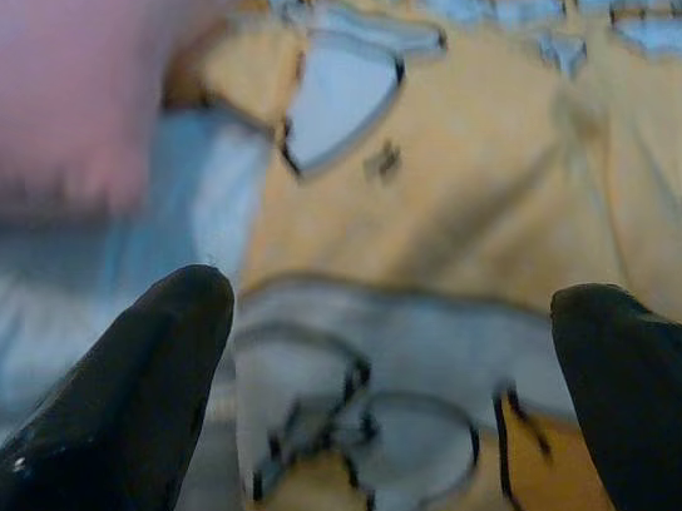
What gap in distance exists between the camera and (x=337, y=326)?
298 mm

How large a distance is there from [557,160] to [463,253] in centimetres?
7.5

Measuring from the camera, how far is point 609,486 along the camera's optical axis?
0.269 feet

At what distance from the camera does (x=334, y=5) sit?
1.357 ft

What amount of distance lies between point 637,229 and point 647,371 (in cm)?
25.0

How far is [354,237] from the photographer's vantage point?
0.992 ft

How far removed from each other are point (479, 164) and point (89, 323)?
0.26 m

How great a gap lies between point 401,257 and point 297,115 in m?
0.13

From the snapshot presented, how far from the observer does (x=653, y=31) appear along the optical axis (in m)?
0.49

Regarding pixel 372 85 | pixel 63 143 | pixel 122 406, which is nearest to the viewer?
pixel 122 406

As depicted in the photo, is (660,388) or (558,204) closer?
(660,388)

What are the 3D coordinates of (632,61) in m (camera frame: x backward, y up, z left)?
(-0.440, 0.170, -0.256)

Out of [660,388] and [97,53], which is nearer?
[660,388]

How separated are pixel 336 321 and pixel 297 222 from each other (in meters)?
0.07

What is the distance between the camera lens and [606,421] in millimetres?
83

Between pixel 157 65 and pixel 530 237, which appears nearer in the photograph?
pixel 530 237

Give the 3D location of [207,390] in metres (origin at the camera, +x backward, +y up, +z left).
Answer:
(-0.095, -0.025, 0.025)

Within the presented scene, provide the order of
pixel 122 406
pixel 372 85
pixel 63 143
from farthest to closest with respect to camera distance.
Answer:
pixel 372 85 > pixel 63 143 > pixel 122 406

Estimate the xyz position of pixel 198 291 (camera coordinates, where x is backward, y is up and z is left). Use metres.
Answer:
(-0.091, -0.006, 0.025)

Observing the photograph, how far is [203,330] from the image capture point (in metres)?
0.09

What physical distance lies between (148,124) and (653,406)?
318 mm

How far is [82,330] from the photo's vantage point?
32.8cm

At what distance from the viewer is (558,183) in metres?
0.28
